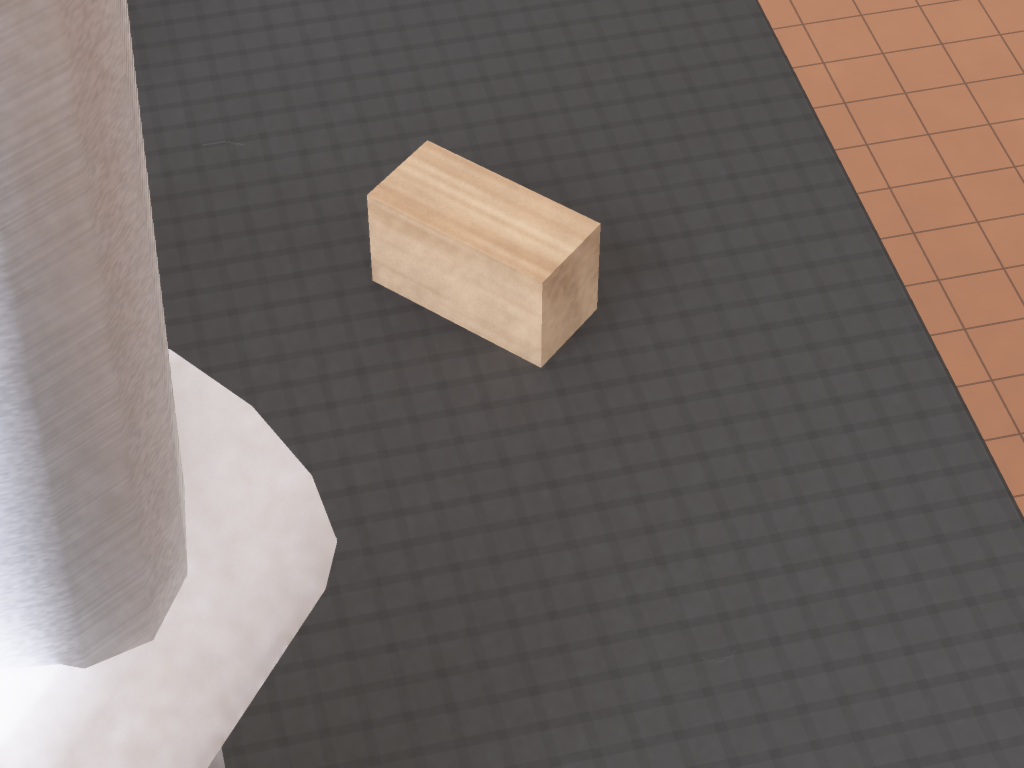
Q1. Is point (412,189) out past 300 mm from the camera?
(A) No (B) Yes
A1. B

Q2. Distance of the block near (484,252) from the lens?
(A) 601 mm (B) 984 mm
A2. A

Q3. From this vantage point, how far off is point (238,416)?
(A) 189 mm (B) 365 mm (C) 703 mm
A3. B

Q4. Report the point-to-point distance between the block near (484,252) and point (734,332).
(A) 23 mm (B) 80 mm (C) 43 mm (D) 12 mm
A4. B

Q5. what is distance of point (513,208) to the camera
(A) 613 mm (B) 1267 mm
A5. A

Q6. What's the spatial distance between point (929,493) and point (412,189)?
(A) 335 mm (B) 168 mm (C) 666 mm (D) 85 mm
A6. B

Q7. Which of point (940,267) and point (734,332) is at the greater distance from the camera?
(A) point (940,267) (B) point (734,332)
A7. A

